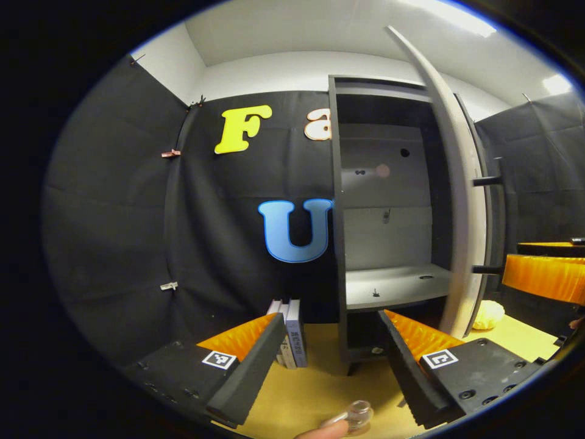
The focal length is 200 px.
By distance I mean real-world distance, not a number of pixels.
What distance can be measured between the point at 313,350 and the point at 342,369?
15.6cm

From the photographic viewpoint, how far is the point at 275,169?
0.851 m

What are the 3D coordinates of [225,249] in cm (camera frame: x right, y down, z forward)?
(-31.0, 14.8, 84.3)

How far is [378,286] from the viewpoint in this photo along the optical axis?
0.448 meters

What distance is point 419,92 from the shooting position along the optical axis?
0.334 metres

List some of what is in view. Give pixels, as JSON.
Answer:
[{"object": "bottle", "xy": [358, 414]}, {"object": "yellow table", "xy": [319, 391]}, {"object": "cabinet door", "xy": [462, 207]}, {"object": "door handle", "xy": [498, 226]}]

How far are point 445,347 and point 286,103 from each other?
1.150m

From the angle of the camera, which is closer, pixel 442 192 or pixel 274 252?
pixel 442 192

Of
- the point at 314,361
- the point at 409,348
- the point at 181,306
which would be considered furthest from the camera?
the point at 181,306

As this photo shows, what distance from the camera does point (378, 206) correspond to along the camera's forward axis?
626 millimetres

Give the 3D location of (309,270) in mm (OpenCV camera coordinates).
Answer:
(67, 249, 813)

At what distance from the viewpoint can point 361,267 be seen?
2.098 feet

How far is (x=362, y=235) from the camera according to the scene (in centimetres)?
63.7

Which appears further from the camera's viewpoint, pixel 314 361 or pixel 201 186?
pixel 201 186

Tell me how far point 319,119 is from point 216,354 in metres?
1.026

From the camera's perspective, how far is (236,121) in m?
0.886

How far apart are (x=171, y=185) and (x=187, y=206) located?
167 mm

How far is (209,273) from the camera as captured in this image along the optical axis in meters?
0.841
